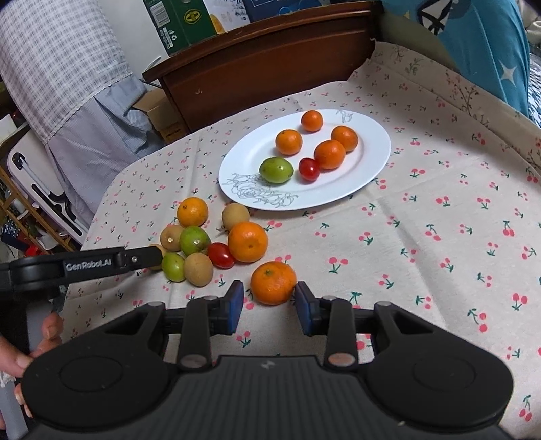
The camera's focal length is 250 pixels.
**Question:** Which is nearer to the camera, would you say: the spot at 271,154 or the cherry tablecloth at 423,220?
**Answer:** cherry tablecloth at 423,220

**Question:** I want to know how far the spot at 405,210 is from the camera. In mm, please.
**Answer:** 192

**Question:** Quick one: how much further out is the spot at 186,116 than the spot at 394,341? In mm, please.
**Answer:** 440

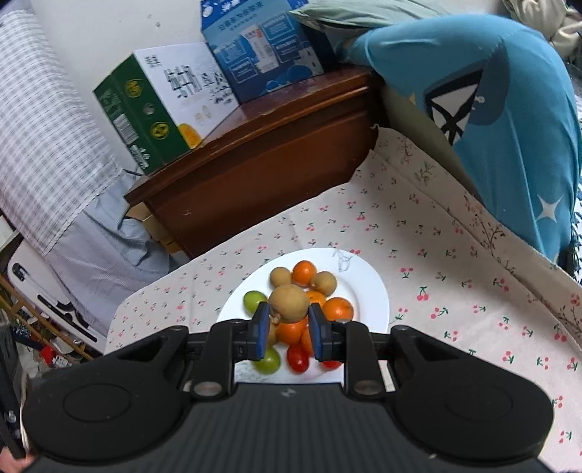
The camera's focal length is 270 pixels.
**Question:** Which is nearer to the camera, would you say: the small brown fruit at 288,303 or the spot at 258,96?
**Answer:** small brown fruit at 288,303

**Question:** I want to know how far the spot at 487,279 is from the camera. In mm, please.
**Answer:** 208

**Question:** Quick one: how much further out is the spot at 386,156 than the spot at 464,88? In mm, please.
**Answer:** 215

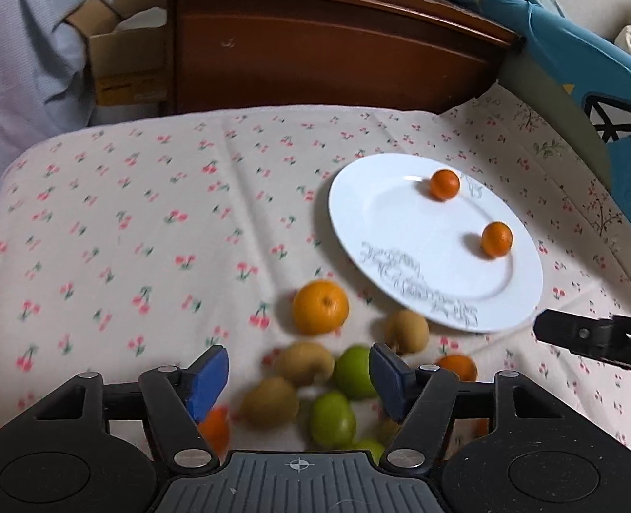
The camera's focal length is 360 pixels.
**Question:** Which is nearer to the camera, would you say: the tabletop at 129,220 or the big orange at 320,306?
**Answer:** big orange

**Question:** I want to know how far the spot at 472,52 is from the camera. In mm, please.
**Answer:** 418

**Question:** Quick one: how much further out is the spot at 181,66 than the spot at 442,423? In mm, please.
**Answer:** 304

